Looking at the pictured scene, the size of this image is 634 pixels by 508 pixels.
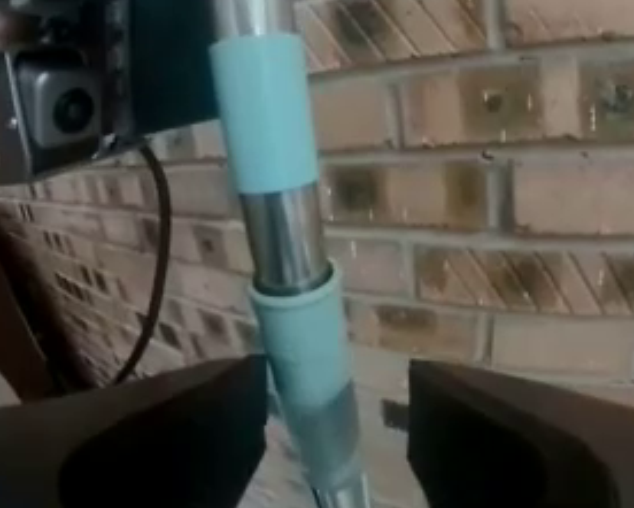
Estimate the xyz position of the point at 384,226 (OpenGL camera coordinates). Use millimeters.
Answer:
(51, 20, -259)

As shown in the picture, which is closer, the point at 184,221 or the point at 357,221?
the point at 357,221

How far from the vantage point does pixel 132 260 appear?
1.651 feet

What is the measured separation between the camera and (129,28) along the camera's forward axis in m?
0.11

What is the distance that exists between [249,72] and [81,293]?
0.86 m

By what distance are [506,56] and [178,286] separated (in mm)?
447

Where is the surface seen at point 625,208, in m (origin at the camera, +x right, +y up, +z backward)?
(0.189, 0.021, -0.167)

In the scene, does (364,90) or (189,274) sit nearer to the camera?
(364,90)

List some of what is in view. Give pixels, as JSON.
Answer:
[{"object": "mop", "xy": [256, 111]}]

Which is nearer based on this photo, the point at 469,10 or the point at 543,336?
the point at 469,10

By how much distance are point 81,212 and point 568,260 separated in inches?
26.63

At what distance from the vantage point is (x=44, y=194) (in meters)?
0.63

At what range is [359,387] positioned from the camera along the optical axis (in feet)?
1.19

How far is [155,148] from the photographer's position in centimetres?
35.9

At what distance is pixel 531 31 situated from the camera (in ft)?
0.49

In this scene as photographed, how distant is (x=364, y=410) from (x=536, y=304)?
0.23 metres

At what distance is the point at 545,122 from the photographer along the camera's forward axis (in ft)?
0.56

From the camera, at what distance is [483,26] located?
0.16 metres
